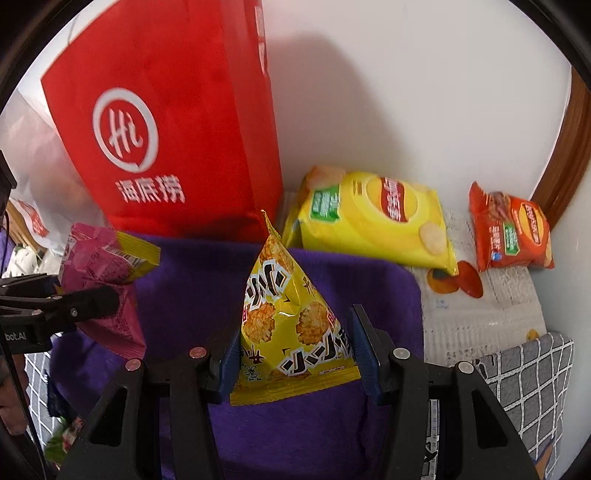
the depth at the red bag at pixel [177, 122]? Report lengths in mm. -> From where the picture was taken, the red bag at pixel [177, 122] is about 123 mm away.
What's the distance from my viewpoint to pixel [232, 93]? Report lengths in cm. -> From where the picture was taken, pixel [232, 93] is about 10.6 cm away.
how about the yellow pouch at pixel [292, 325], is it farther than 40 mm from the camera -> yes
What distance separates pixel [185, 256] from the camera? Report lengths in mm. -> The camera sees pixel [185, 256] at a depth of 210 mm.
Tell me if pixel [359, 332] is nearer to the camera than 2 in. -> no
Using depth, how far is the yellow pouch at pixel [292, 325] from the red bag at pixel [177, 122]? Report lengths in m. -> The actual distance between the yellow pouch at pixel [292, 325] and the red bag at pixel [177, 122] is close to 0.148 m.
